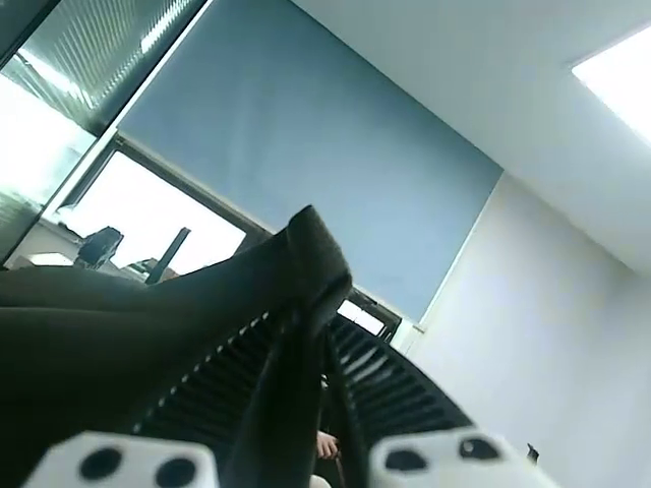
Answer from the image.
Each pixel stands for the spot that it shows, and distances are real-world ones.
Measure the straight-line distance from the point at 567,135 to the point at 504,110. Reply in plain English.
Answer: Straight line: 34 cm.
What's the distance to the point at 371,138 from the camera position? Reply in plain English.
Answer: I'd estimate 259 cm.
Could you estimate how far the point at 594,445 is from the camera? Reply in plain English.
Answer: Approximately 307 cm.
